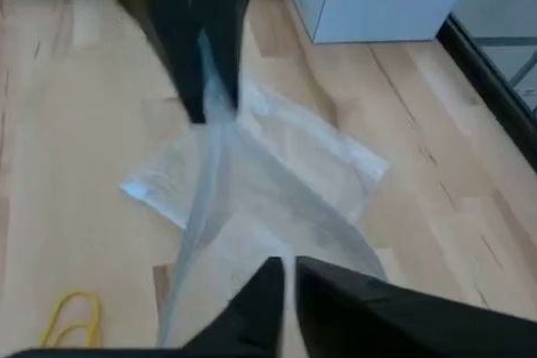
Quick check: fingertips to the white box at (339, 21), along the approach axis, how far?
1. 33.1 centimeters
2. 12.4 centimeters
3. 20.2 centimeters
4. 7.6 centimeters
1. 33.1 centimeters
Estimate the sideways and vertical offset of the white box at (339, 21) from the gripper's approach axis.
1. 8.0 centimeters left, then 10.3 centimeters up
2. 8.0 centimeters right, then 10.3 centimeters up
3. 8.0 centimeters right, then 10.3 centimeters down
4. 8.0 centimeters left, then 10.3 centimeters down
2. 8.0 centimeters right, then 10.3 centimeters up
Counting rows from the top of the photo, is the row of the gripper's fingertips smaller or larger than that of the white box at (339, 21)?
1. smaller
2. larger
2. larger
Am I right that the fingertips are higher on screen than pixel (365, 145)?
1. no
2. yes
1. no
